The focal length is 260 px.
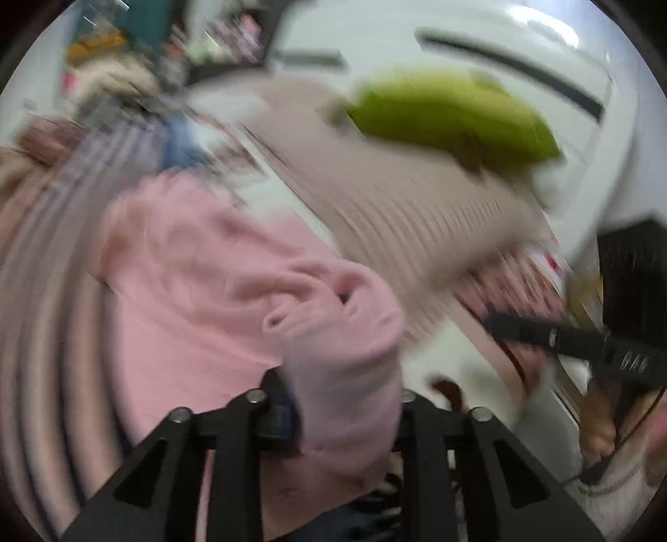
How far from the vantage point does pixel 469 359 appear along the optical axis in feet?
0.676

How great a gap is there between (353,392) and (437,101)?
14.82 inches

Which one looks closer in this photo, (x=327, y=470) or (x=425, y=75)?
(x=327, y=470)

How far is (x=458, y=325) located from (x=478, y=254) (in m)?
0.078

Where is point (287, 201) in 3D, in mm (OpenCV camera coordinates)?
(-64, -114, 347)

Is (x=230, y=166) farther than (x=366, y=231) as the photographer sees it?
Yes

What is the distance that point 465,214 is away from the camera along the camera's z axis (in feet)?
0.799

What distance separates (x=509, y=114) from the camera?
22.6cm

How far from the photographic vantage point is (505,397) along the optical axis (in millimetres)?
181

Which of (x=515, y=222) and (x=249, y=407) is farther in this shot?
(x=515, y=222)

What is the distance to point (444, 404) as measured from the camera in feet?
0.571

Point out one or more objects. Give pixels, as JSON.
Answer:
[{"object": "pink garment", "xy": [234, 284]}, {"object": "striped bed cover", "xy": [54, 250]}]

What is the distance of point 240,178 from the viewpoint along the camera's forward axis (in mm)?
387

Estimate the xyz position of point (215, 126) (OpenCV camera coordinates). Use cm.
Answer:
(-36.6, -48.1, 62.6)

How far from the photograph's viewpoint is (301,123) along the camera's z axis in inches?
16.89

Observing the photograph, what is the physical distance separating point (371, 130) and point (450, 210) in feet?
0.747

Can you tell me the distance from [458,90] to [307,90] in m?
0.584

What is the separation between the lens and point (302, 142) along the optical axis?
380mm
